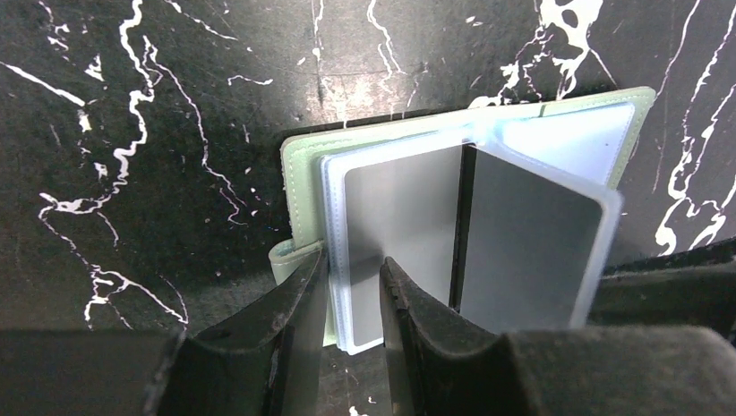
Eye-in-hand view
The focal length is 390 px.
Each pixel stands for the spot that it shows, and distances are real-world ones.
Going straight from the spot at pixel (690, 230) to the spot at pixel (63, 180) covers three hundred thirty-three millimetres.
Relative to the camera, the spot at pixel (707, 55) sits at a depth of one hundred eighty millimetres.
Along the camera's viewing axis, the spot at pixel (690, 230) is two hundred fifty-four millimetres out.
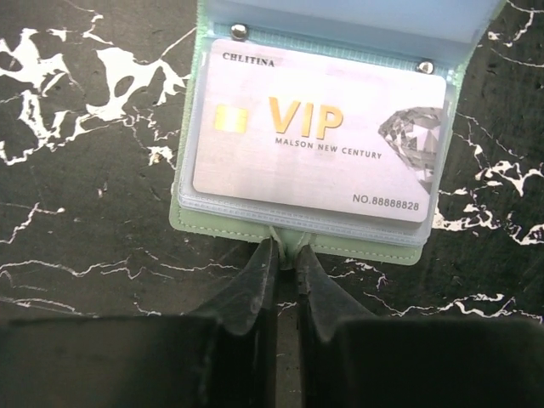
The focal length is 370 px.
Going straight from the spot at pixel (234, 288) to the spot at pixel (150, 132) covers seventy-nine millimetres.
Relative to the camera, the spot at pixel (246, 37) sits at a depth of one hundred twenty-eight millimetres.
Along the camera's viewing axis, the spot at pixel (150, 132) is one hundred forty-six millimetres out.
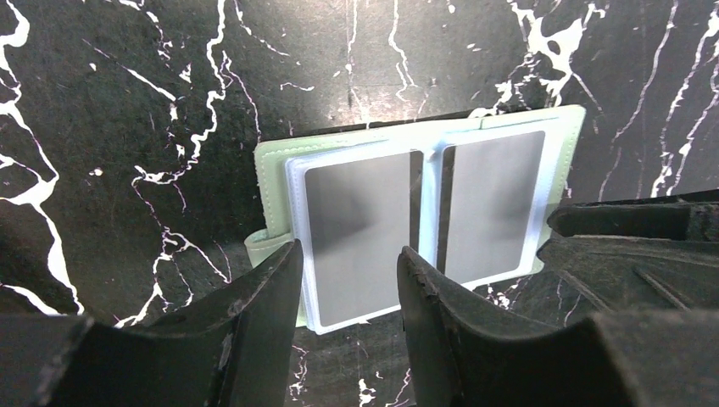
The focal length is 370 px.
Going straight from the spot at pixel (522, 81) to the spot at pixel (133, 98) covers one hundred sixty-four millimetres.
Relative to the camera, the spot at pixel (522, 81) sits at a depth of one hundred sixty-nine millimetres.
Along the camera's viewing axis, the spot at pixel (133, 98) is one hundred thirty-two millimetres out.
